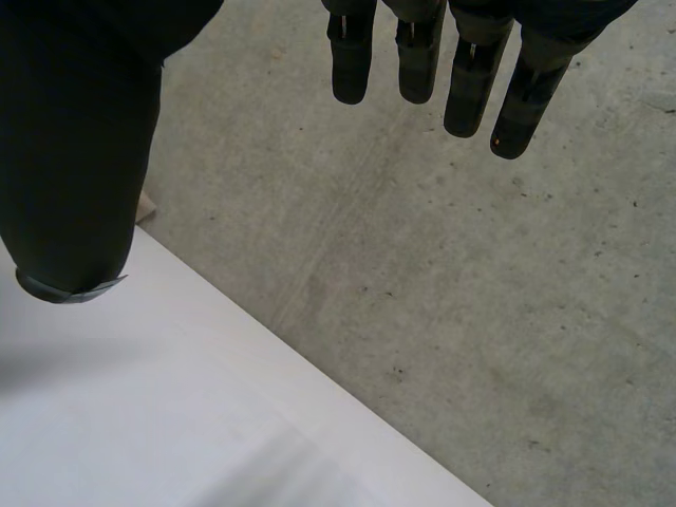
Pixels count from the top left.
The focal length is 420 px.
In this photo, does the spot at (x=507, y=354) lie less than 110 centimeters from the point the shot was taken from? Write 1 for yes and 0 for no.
1
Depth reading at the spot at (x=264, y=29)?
72.8 centimeters
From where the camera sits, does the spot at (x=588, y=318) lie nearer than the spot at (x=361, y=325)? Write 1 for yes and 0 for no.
1
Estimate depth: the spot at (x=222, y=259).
74.8 centimeters
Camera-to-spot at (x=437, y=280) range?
61.5 centimeters
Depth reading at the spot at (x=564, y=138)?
55.9 centimeters
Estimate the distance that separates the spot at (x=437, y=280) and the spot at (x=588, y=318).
20.1 centimeters
